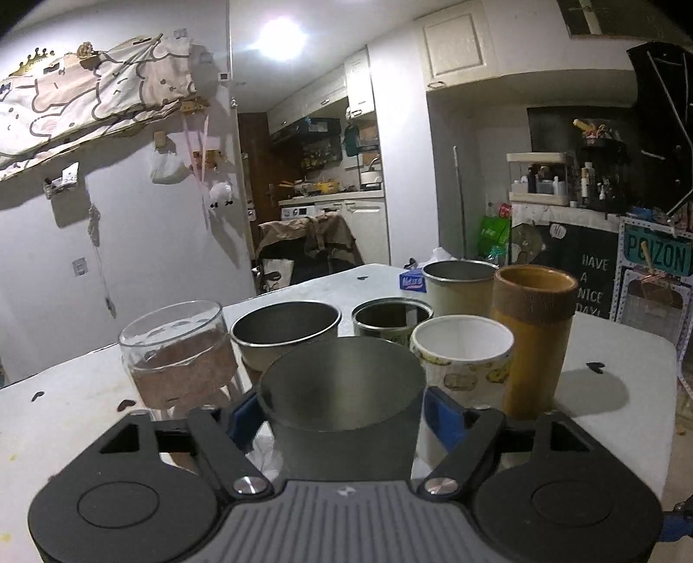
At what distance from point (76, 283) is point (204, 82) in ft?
2.806

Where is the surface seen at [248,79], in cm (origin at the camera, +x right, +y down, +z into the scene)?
(-77.7, -186.2, 196.3)

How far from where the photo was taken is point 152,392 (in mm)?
171

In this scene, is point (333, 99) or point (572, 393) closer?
point (572, 393)

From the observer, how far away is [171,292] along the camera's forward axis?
41.71 inches

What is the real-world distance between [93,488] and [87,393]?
1.418ft

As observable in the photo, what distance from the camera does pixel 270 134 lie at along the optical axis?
3009 millimetres

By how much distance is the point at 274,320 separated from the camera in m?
0.260

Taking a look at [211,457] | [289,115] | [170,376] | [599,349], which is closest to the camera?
[211,457]

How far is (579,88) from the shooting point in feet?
3.111

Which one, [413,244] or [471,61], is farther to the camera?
[413,244]

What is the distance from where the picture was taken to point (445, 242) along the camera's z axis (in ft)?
5.787

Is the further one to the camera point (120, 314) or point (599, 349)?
point (120, 314)

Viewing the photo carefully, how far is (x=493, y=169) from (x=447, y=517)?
7.128 ft

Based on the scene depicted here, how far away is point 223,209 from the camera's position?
1.098 metres

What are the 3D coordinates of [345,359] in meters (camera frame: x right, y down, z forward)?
(-0.001, 0.021, 0.161)

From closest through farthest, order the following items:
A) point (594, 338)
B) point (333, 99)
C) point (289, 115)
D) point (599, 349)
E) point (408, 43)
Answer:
point (599, 349) < point (594, 338) < point (408, 43) < point (333, 99) < point (289, 115)

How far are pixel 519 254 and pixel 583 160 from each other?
635mm

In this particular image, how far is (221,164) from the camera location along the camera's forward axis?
103.4cm

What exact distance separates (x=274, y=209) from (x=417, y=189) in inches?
77.44

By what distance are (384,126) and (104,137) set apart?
5.141ft

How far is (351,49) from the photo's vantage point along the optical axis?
163.4 cm

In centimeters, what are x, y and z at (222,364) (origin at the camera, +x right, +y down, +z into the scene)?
(-7.9, 3.0, 19.5)
